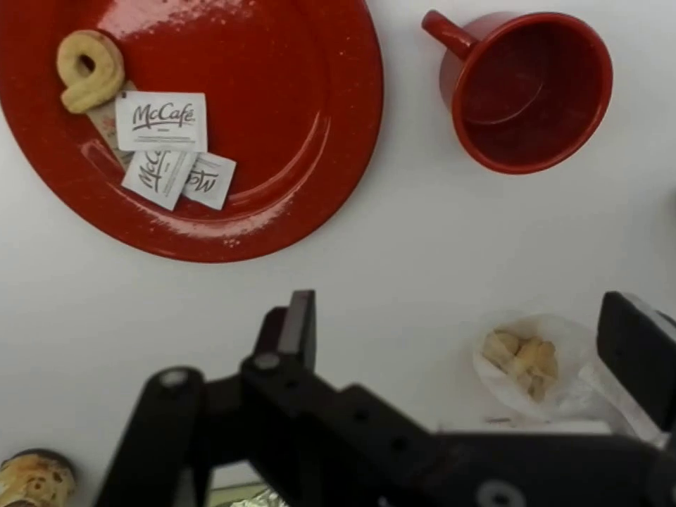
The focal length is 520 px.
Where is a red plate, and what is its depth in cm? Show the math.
Pixel: (280, 77)
Opposite edges: (11, 131), (378, 131)
Size in pixels = 378 − 11 = 367 px
Physical size ≈ 25.8 cm
Depth = focal length × physical size ÷ size in pixels = 520 × 25.8 ÷ 367 = 36.6 cm
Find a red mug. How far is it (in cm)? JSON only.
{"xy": [529, 96], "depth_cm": 37.1}
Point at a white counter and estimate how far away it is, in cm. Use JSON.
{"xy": [413, 239], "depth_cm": 43.3}
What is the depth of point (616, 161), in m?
0.40
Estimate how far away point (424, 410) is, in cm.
53.1
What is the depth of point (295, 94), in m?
0.37
